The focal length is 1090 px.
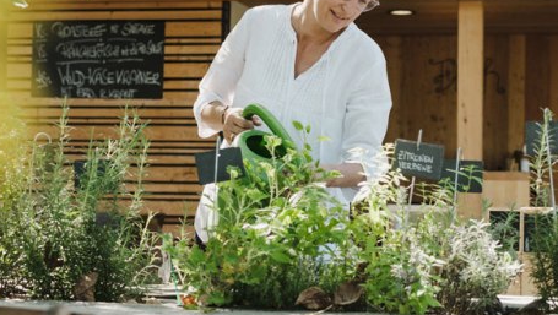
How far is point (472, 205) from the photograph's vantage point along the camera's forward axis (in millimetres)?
7251

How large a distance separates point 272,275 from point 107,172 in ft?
1.68

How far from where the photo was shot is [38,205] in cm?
245

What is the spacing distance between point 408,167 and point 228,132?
58cm

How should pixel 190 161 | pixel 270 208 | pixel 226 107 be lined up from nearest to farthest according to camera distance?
pixel 270 208 → pixel 226 107 → pixel 190 161

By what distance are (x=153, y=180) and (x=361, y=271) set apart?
5989 millimetres

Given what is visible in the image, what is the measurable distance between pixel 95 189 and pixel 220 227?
0.42 meters

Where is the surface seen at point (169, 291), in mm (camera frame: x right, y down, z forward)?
(-270, 331, 2695)

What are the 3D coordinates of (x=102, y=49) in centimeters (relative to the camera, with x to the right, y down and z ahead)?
(-133, -81, 828)

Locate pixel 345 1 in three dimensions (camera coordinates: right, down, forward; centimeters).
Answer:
(16, -37, 259)

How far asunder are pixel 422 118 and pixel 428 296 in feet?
27.9

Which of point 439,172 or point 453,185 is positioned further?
point 439,172

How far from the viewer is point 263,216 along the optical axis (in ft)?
7.27

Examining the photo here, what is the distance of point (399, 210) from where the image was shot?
2300mm

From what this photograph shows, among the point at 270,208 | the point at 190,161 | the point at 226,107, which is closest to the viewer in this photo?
the point at 270,208

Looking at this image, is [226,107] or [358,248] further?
[226,107]

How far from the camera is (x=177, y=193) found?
8.08 meters

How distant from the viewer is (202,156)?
240cm

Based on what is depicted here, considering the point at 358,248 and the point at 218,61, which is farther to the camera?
the point at 218,61

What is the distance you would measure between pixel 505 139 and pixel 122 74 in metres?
3.94

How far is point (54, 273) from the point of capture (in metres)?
2.35

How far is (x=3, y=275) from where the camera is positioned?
2368 millimetres

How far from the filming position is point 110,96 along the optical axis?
8281 mm
